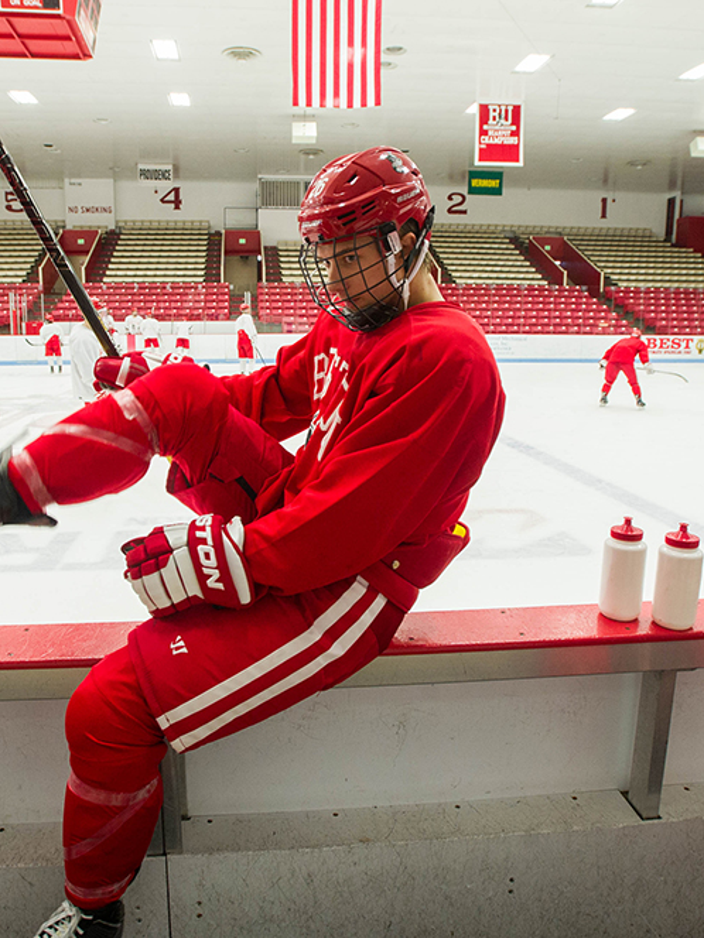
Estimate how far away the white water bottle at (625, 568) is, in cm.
150.2
